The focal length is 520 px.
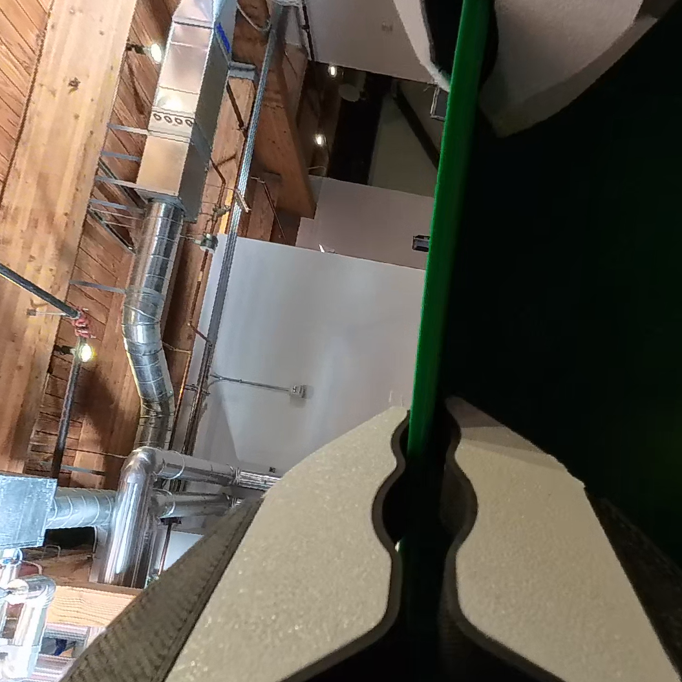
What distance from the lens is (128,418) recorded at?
4255 millimetres

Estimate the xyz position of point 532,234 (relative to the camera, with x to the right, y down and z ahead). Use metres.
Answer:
(0.071, -0.035, 0.189)

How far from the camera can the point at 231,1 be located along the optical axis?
416.3cm

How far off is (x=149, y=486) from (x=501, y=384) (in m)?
3.23

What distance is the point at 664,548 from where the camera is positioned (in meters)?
0.19

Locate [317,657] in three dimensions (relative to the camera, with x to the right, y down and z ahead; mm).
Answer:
(-3, 41, 61)

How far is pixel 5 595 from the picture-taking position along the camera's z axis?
221.5 centimetres

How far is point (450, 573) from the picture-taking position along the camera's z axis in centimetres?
7.0

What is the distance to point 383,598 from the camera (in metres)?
0.07

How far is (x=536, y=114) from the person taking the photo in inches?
4.69

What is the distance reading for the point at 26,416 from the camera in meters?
3.09

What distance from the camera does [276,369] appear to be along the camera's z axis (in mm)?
4981

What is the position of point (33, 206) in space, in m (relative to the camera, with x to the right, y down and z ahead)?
(-1.606, -0.641, 3.378)
